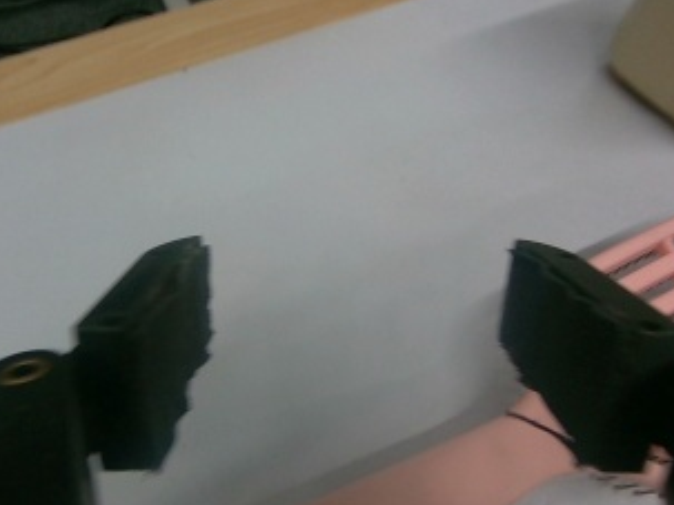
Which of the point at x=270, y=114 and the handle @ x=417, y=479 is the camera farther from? point at x=270, y=114
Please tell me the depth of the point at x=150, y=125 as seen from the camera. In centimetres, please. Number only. 24.2
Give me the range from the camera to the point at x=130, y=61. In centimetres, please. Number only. 30.3
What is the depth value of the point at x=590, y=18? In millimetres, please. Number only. 290
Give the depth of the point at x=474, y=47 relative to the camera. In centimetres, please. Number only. 27.5
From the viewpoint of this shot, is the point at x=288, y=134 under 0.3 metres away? yep
